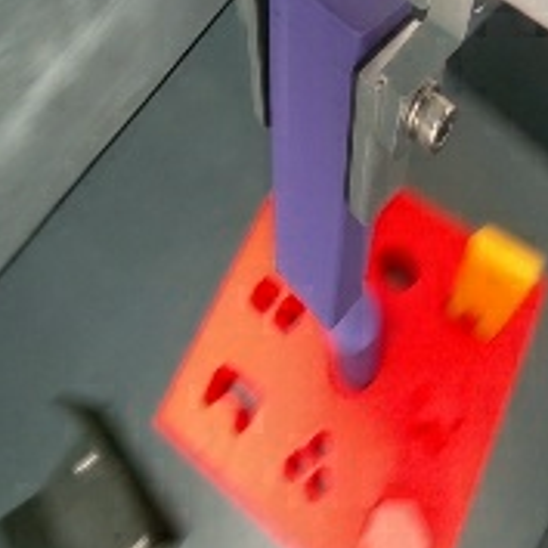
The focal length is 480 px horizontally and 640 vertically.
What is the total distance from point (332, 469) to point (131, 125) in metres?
0.36

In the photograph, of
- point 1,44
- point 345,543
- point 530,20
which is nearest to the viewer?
point 345,543

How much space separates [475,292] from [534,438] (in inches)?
5.35

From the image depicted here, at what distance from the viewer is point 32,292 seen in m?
0.51

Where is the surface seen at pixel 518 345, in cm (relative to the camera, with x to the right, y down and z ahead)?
(18.7, 4.1, 36.0)

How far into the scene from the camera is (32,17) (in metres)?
0.49

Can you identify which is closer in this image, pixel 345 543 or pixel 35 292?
pixel 345 543

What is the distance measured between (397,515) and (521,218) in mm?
241

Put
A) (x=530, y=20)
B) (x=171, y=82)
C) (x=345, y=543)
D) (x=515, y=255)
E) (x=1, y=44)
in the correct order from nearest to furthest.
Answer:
(x=515, y=255), (x=345, y=543), (x=530, y=20), (x=1, y=44), (x=171, y=82)

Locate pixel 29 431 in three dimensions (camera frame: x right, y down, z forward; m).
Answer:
(-0.231, 0.112, 0.477)

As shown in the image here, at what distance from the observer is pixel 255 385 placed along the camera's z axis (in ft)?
1.29

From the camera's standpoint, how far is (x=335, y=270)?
171 millimetres

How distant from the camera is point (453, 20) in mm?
97

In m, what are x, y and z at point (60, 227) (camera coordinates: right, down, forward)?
(-0.227, -0.038, 0.527)

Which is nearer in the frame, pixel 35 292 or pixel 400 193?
pixel 400 193

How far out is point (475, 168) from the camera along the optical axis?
0.45 meters

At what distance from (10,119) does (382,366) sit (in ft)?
1.35

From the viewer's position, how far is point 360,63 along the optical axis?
0.380 feet

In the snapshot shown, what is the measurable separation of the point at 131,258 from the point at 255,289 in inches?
6.18

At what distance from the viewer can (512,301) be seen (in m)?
0.30

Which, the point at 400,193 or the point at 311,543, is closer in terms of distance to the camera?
the point at 311,543

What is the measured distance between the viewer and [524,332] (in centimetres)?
36.1

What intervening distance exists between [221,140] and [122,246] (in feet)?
0.43
